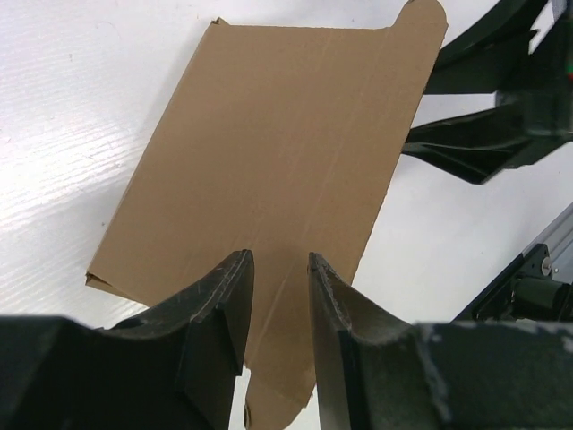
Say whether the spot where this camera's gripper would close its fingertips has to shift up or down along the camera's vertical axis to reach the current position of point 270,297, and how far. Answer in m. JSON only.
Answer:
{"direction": "down", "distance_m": 0.021}

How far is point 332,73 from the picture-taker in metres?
0.19

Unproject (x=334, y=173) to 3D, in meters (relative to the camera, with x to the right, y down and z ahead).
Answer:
(0.022, -0.022, 0.172)

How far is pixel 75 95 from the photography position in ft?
0.78

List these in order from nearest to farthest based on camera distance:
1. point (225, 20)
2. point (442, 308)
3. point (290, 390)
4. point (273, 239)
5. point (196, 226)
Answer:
point (290, 390)
point (273, 239)
point (196, 226)
point (225, 20)
point (442, 308)

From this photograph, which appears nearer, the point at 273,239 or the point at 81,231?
the point at 273,239

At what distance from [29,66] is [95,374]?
0.26m

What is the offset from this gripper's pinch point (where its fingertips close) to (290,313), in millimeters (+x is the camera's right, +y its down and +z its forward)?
(5, 27, 10)

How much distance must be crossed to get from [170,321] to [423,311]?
1.345ft

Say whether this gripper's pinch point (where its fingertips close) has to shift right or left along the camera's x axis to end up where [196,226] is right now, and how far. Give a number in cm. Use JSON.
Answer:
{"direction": "left", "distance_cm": 4.9}

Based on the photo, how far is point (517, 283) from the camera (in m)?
0.51

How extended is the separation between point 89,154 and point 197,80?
0.301ft

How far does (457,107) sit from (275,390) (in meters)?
0.41

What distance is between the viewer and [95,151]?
24.6cm

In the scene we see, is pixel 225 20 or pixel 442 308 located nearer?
pixel 225 20

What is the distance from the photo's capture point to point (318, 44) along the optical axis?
201mm

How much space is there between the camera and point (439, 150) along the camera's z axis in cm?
24.7

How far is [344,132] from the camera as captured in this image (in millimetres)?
177

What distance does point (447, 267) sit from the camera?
0.44 m

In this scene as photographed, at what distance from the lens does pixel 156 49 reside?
0.26 meters

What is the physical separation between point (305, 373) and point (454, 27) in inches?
17.63

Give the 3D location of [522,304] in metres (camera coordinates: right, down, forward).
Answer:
(0.329, 0.121, 0.491)

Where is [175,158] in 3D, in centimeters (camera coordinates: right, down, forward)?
(-7.4, -3.9, 22.6)

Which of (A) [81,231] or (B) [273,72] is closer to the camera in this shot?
(B) [273,72]

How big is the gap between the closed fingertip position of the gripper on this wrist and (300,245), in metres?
0.02

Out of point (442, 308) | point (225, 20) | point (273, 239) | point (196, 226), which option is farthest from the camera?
point (442, 308)

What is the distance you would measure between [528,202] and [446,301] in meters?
0.23
